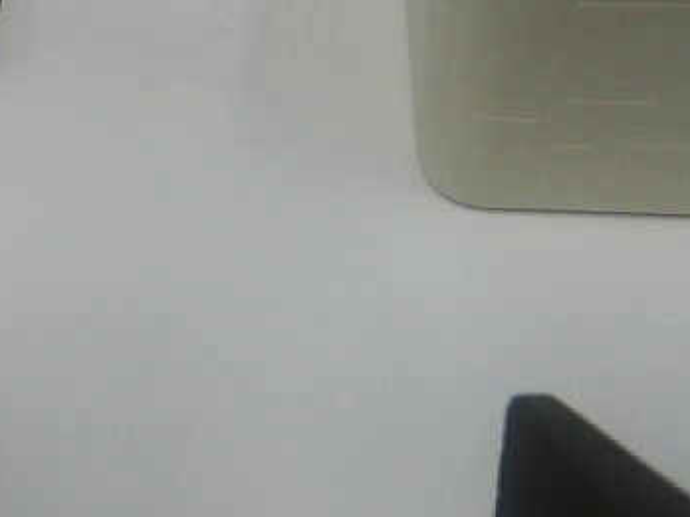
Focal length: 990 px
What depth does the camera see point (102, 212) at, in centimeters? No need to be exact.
Point (102, 212) sits about 45 centimeters away.
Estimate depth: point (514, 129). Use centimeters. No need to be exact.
41 centimeters, roughly.
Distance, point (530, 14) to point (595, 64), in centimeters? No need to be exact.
~4 centimeters
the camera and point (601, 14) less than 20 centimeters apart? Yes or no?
No.
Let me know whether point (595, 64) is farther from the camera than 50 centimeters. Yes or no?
No.
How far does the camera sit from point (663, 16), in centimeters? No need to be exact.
It's roughly 36 centimeters from the lens.
